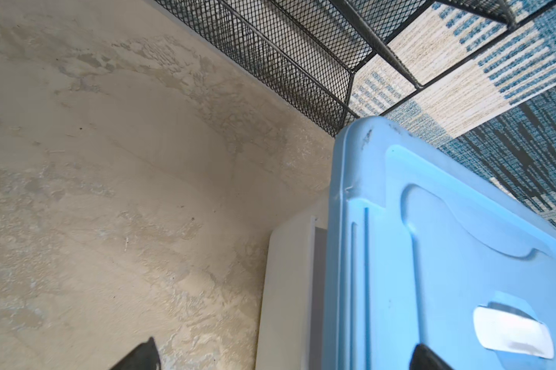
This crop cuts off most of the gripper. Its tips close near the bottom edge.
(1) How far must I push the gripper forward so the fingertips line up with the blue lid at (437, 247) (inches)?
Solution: 4 inches.
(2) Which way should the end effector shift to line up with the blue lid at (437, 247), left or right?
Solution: Right.
